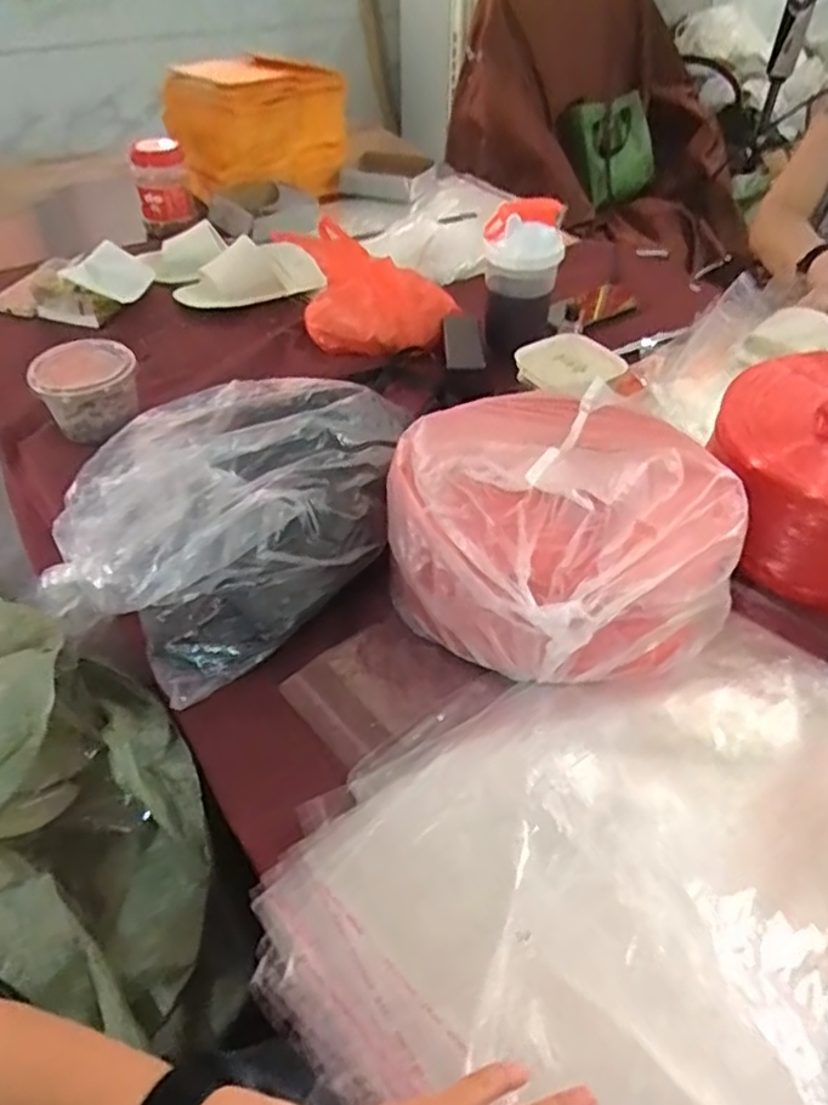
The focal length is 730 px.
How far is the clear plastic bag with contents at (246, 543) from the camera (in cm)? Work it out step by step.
Endpoints: (77, 630), (347, 383)
Physical size ≈ 33.4 cm
Size in pixels = √((347 - 77)² + (630 - 383)²) = 366 px
Depth = focal length · physical size / size in pixels = 730 · 33.4 / 366 = 66.6 cm
